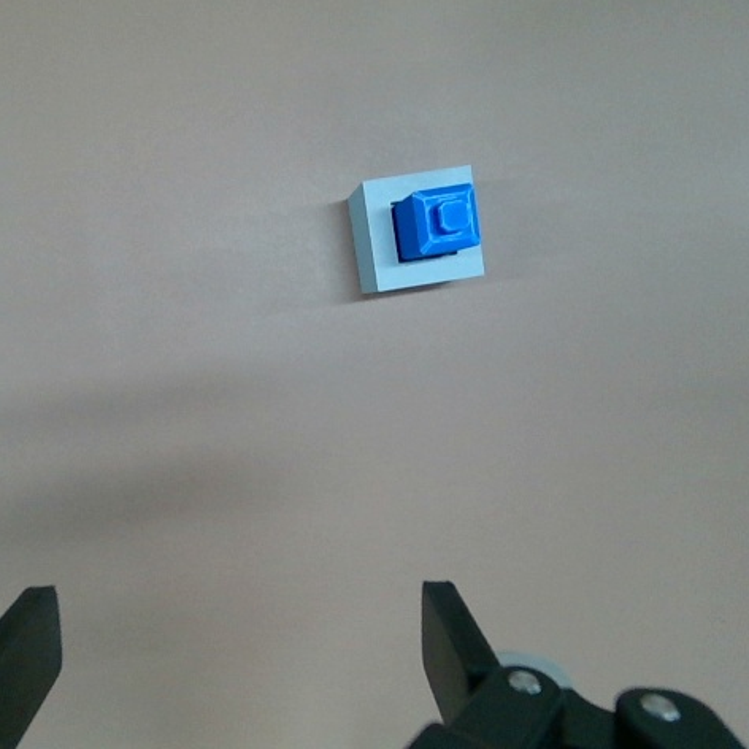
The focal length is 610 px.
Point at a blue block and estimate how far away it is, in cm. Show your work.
Location: (384, 272)
Opposite edges: (408, 174), (424, 284)
Size in the image = √((424 − 408)² + (284 − 174)²) = 111 px
Physical size ≈ 9.0 cm
Depth = focal length × physical size ÷ size in the image = 610 × 9.0 ÷ 111 = 49.5 cm
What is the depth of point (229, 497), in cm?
59.0
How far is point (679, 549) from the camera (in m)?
0.62
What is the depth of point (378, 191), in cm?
49.7
